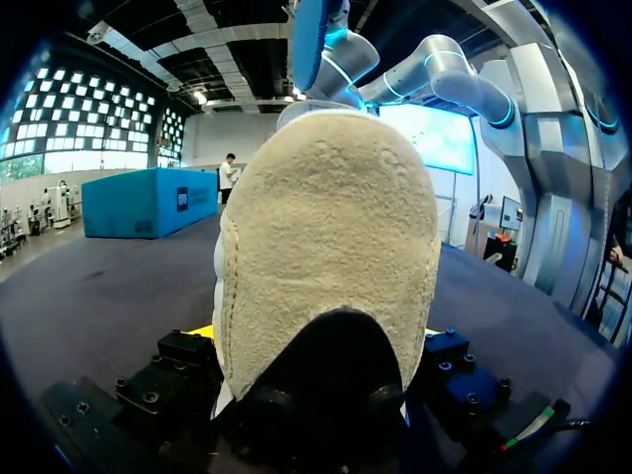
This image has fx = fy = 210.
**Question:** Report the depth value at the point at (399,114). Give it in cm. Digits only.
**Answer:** 169.8

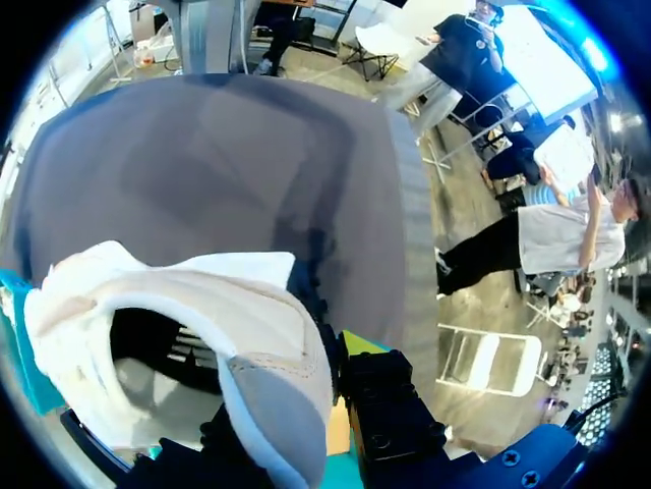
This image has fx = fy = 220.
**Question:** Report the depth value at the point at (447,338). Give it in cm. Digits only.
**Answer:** 145.1

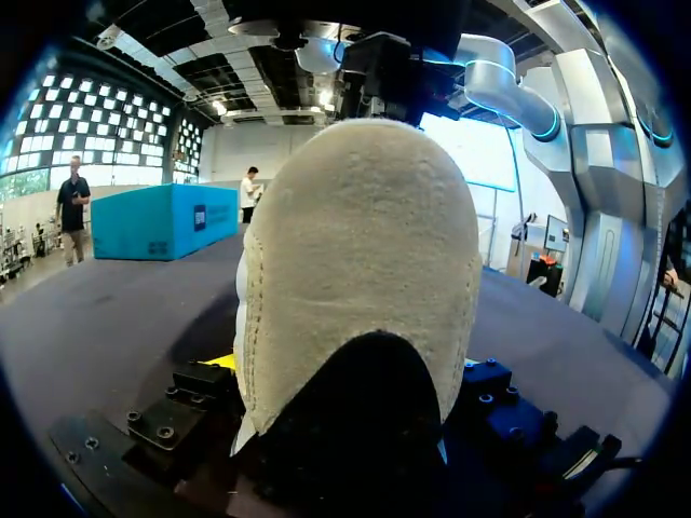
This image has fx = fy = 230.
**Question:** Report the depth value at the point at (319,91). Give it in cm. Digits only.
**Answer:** 452.0

